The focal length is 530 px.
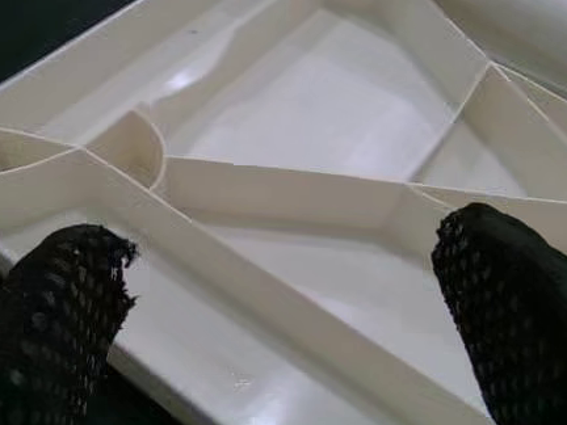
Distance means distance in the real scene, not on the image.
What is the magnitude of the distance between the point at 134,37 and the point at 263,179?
113mm

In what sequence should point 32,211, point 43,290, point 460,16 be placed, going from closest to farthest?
point 43,290 → point 32,211 → point 460,16

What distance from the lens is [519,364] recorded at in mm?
74

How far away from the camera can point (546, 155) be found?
0.250 meters

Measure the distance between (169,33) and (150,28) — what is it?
0.051 feet

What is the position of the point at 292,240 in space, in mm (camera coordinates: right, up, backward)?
(3, -11, -209)

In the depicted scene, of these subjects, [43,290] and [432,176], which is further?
[432,176]

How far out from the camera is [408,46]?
0.978 feet

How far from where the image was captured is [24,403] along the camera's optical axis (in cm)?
5.6

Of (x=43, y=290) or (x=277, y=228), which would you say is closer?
(x=43, y=290)

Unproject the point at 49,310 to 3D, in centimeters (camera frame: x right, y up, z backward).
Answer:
(-3.1, -1.3, -6.6)

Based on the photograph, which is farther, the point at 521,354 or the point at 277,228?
the point at 277,228

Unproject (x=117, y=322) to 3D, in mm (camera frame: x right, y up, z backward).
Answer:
(-30, -20, -91)

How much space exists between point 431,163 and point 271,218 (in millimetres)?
87

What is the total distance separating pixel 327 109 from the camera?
262 millimetres

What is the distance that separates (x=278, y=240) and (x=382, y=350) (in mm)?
62

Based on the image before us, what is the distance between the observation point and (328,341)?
0.583 ft

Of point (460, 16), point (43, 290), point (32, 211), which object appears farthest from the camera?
point (460, 16)

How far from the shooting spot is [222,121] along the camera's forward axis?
0.245 metres

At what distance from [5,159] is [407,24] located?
219 mm

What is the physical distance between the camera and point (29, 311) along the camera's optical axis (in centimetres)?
6.3

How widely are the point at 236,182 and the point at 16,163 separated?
0.292 ft

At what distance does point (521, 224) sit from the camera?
8.7 cm
